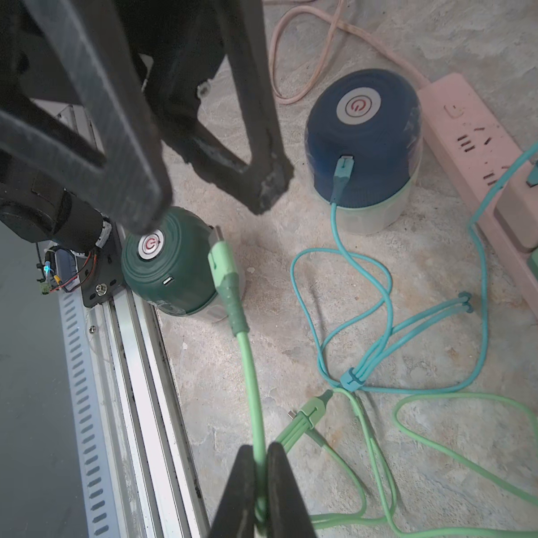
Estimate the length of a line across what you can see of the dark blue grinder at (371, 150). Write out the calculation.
True span ≈ 8.5 cm
Edges: (305, 152), (421, 150)
Span in the image = √((421 - 305)² + (152 - 150)²) = 116 px
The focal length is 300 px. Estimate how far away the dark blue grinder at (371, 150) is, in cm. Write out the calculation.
Depth = focal length · true span / span in the image = 300 · 8.5 / 116 = 22.0 cm
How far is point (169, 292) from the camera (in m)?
0.251
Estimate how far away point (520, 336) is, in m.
0.239
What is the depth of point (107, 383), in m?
0.368
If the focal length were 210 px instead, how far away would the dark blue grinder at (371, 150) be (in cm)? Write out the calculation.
Depth = focal length · true span / span in the image = 210 · 8.5 / 116 = 15.4 cm
